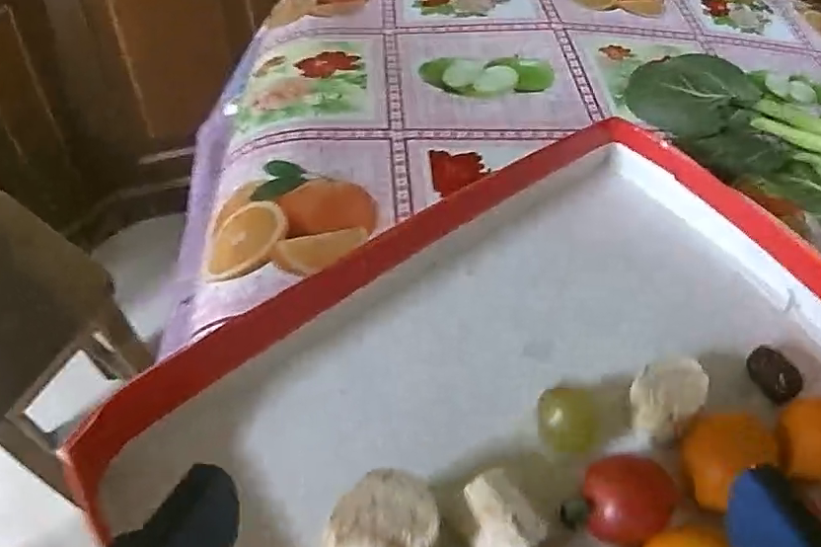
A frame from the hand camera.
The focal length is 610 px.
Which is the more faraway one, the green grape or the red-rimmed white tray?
red-rimmed white tray
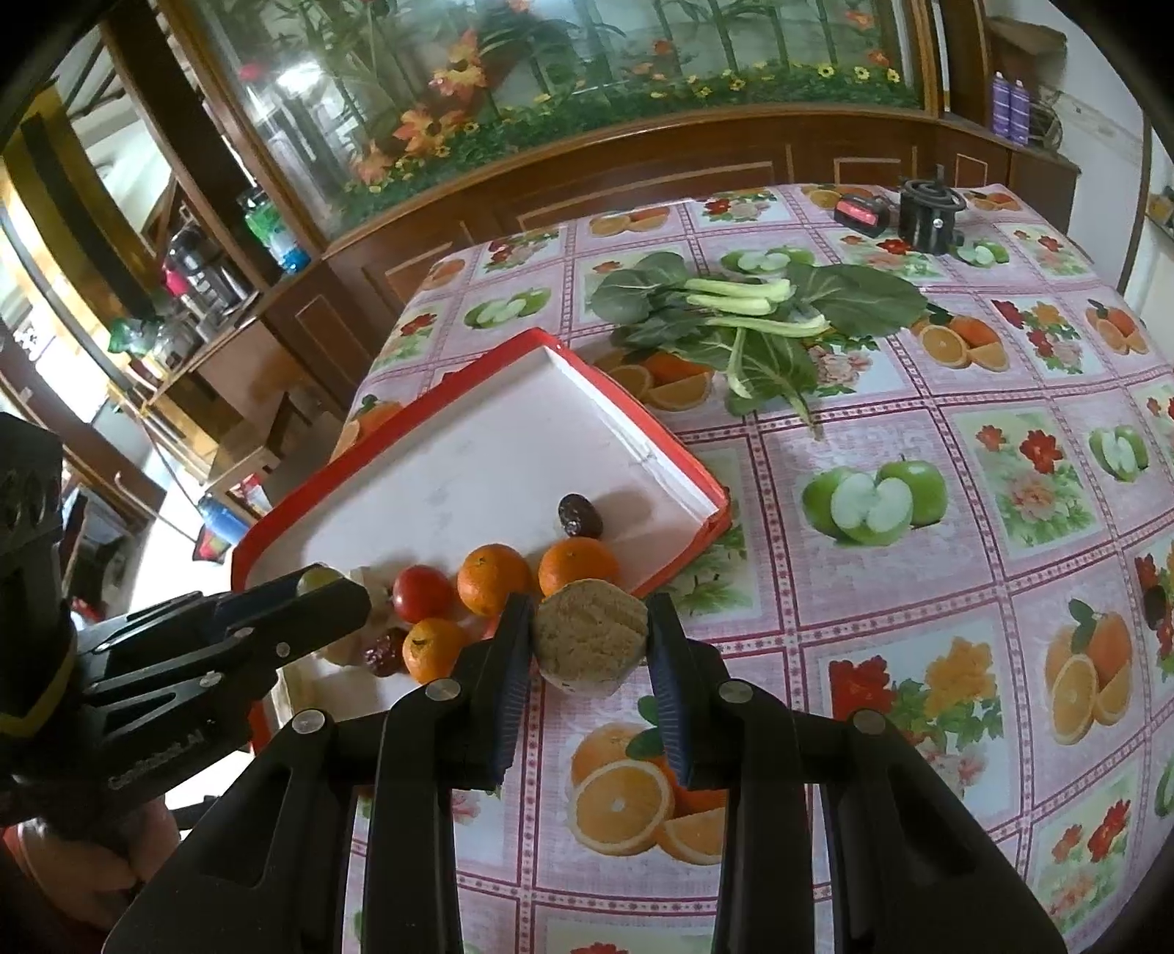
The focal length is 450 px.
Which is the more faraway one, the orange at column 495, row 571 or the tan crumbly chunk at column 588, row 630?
orange
